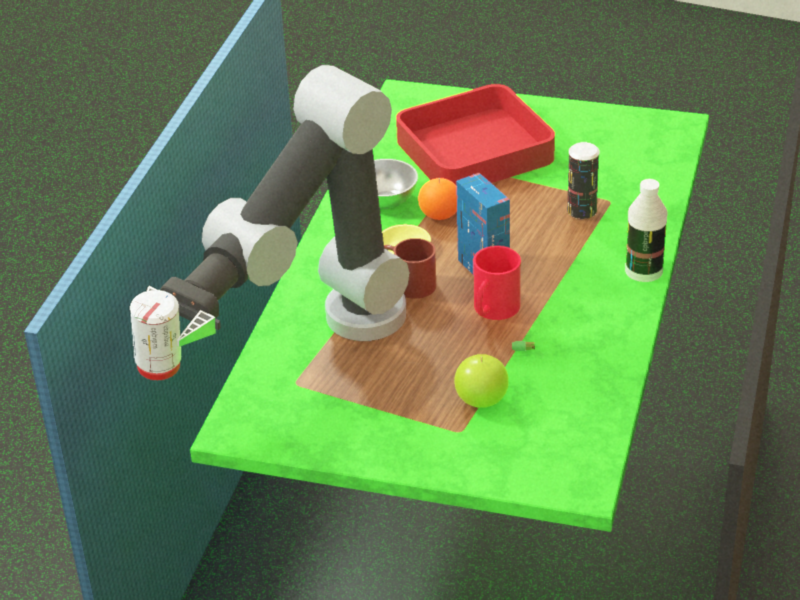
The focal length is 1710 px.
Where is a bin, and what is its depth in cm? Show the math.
Location: (476, 135)
Opposite edges: (409, 156), (542, 119)
Span in pixels = sqrt((542 - 409)**2 + (156 - 119)**2) = 138 px
True span ~ 26.1 cm
Depth = focal length * true span / span in pixels = 1710 * 26.1 / 138 = 323.4 cm
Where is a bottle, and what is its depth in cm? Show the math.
Location: (646, 234)
Opposite edges: (628, 229), (665, 231)
Span in pixels = sqrt((665 - 628)**2 + (231 - 229)**2) = 37 px
True span ~ 6.1 cm
Depth = focal length * true span / span in pixels = 1710 * 6.1 / 37 = 281.9 cm
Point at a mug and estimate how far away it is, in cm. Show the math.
Location: (497, 282)
Opposite edges: (497, 246), (497, 319)
Span in pixels = 319 - 246 = 73 px
True span ~ 12.1 cm
Depth = focal length * true span / span in pixels = 1710 * 12.1 / 73 = 283.4 cm
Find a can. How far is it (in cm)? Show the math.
Location: (583, 181)
Opposite edges: (581, 219), (584, 143)
Span in pixels = sqrt((584 - 581)**2 + (219 - 143)**2) = 76 px
True span ~ 13.9 cm
Depth = focal length * true span / span in pixels = 1710 * 13.9 / 76 = 312.8 cm
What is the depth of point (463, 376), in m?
2.62
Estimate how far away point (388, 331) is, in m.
2.79
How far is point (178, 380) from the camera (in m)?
3.14
